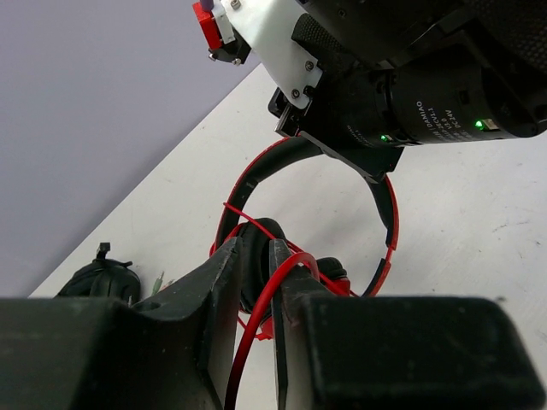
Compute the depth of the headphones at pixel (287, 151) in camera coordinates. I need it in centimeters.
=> 31.6 centimetres.
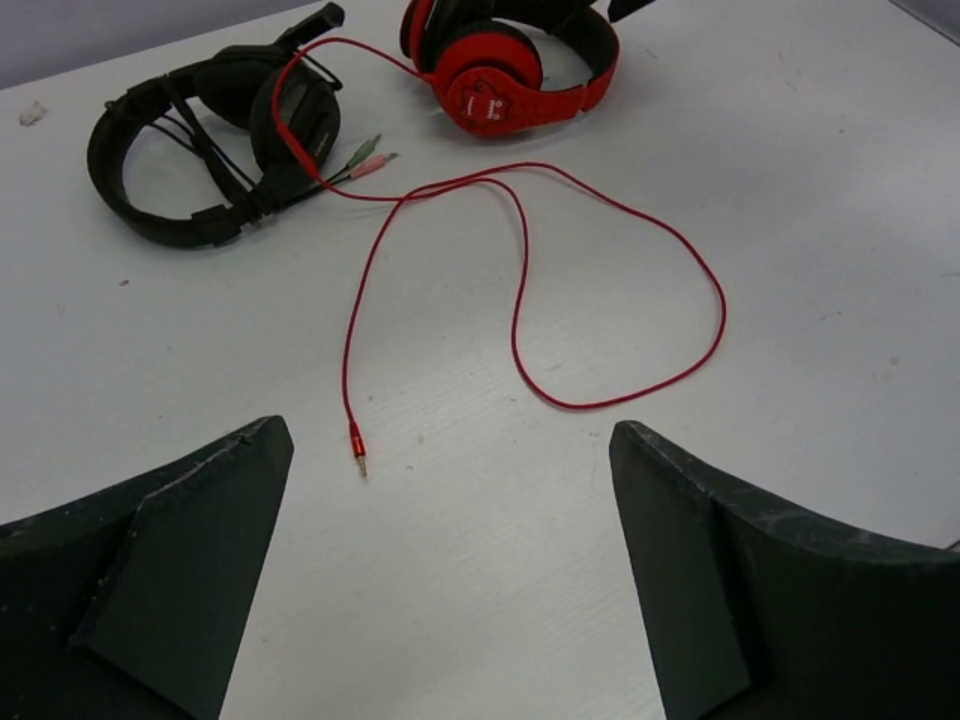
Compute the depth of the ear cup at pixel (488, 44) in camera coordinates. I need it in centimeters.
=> 44.5 centimetres.
